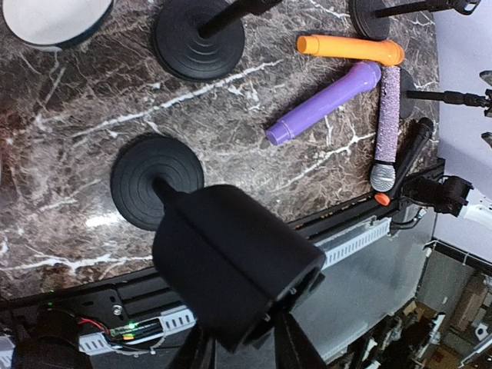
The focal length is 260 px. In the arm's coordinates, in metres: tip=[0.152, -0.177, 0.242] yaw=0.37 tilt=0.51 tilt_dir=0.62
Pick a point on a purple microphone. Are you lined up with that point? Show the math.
Purple microphone: at (363, 77)
Where the gripper would land: (148, 185)
Offset right in the image ≈ 0.314 m
Offset up in the image ≈ 0.131 m
Image right, in the arm's axes = (cos(yaw), sin(yaw)) = (cos(0.37), sin(0.37)) = (0.932, 0.362)
Image up, in the arm's axes = (-sin(yaw), cos(yaw)) = (-0.362, 0.932)
Move = offset right × image right + offset up × image up = 0.314 × (0.932, 0.362) + 0.131 × (-0.362, 0.932) = (0.245, 0.236) m
New position = tip + move = (0.152, -0.177) + (0.245, 0.236) = (0.397, 0.059) m
Length of the move = √(0.245² + 0.236²) = 0.340 m
Lined up (within 0.02 m)? 0.340 ≥ 0.02, so no
